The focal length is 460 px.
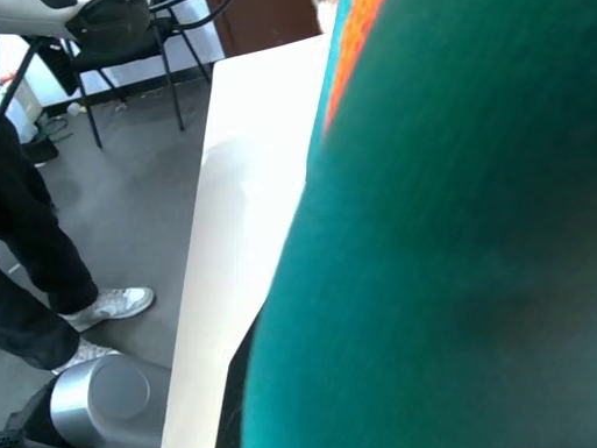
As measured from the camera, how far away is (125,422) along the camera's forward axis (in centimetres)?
40.2

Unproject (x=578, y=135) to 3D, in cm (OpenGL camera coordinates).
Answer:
(2.9, 0.9, -4.6)

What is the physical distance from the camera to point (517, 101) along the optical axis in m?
0.05

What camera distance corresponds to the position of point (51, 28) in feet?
1.12

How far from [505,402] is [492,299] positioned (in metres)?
0.01

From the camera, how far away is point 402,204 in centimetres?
5.2

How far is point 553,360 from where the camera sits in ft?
0.18

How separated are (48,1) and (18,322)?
33.58 inches

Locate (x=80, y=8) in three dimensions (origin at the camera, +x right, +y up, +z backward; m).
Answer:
(-0.166, 0.164, -0.347)

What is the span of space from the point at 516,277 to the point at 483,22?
0.096 feet

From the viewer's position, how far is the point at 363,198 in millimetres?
57

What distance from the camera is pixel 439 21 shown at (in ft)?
0.17

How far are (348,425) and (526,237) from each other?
0.100 feet

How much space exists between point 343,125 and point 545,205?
0.03 m

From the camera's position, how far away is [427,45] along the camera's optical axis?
0.05 meters

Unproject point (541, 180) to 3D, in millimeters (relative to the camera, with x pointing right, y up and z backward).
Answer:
(26, 5, -48)

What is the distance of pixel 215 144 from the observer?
22.09 inches

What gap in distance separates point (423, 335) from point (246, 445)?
0.03 m
